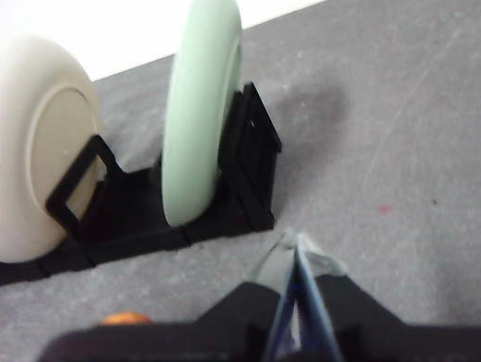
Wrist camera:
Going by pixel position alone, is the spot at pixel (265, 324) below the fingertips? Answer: Yes.
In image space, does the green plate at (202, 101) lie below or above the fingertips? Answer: Above.
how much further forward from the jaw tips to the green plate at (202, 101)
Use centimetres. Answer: 13.9 centimetres.
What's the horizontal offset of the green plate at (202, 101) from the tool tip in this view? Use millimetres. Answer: Left: 58 millimetres.
